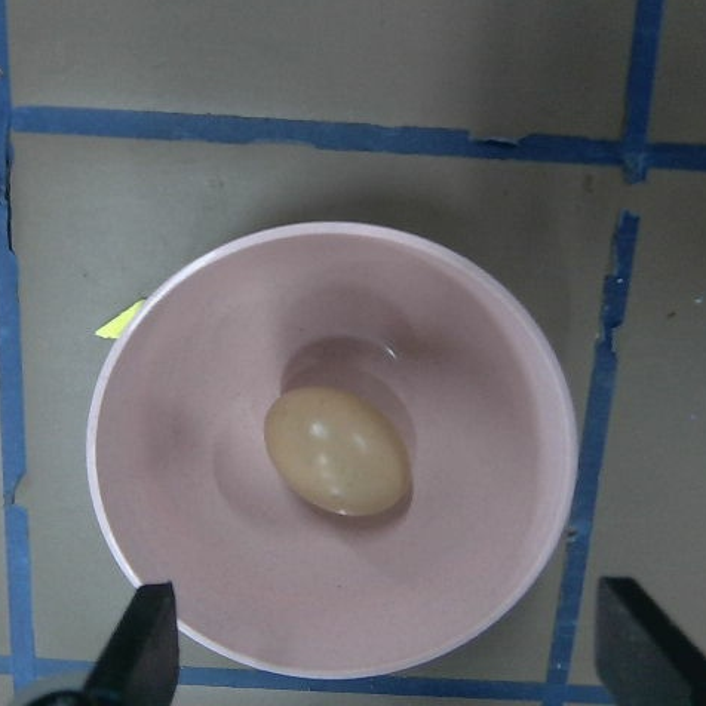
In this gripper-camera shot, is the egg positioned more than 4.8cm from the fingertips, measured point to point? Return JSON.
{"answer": true}
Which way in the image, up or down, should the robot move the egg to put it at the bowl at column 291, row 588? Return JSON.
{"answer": "down"}
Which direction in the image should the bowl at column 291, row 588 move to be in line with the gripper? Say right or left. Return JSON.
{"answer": "right"}
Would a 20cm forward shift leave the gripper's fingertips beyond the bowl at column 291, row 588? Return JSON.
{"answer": true}
